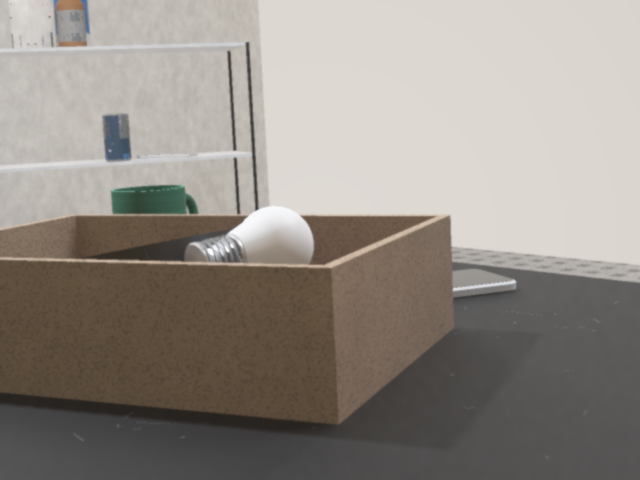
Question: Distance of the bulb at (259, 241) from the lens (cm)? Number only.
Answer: 55

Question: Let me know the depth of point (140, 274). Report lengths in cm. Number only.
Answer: 49

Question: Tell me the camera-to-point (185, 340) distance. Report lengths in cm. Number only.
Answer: 48

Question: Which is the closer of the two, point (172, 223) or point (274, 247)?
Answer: point (274, 247)

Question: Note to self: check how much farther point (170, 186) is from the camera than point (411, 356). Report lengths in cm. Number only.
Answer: 40

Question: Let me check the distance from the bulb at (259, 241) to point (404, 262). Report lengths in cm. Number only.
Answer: 8

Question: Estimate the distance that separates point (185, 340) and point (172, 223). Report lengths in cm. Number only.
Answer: 23

